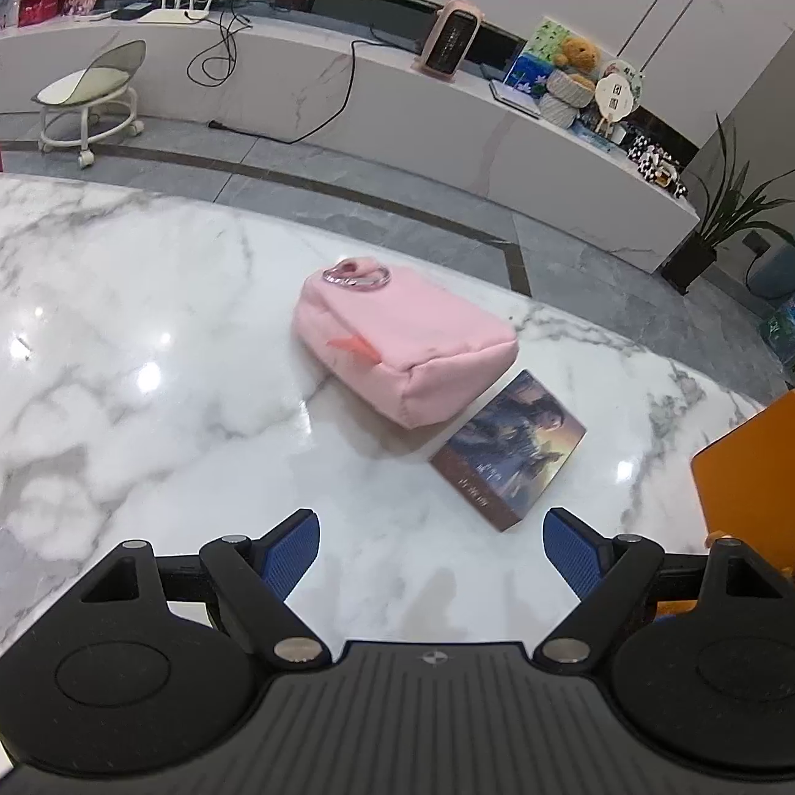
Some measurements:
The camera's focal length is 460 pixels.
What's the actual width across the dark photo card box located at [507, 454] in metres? 0.056 m.
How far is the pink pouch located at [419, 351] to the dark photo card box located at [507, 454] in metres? 0.083 m.
